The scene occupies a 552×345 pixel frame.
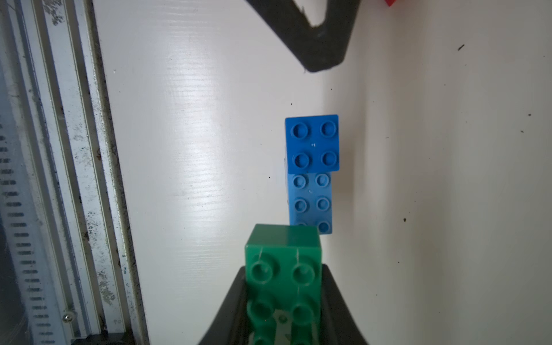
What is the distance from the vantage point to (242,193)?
0.216 meters

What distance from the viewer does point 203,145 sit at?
0.208 metres

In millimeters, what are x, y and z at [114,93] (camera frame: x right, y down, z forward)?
(-170, -73, 199)

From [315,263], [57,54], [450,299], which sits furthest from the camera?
[450,299]

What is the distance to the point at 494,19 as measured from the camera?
0.195 meters

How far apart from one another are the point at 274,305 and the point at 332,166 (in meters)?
0.072

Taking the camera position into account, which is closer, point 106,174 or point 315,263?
point 315,263

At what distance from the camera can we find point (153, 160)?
20.9 centimetres

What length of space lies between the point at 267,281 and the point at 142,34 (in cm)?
24.0

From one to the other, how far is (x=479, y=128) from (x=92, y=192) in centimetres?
43.1

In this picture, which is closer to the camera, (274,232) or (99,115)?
(274,232)

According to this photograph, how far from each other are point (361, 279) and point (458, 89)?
8.89 inches

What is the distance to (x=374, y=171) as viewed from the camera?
0.216 m

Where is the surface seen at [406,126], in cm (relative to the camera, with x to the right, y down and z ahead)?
(13.9, -4.4, 20.9)

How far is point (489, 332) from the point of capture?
0.831 feet

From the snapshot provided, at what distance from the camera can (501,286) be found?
243mm

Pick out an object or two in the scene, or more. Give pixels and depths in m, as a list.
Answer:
- green lego brick [283, 266]: 0.079 m
- aluminium rail [59, 178]: 0.209 m
- long light-blue brick [312, 200]: 0.120 m
- dark blue brick [312, 143]: 0.112 m

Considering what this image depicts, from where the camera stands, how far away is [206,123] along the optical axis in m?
0.204
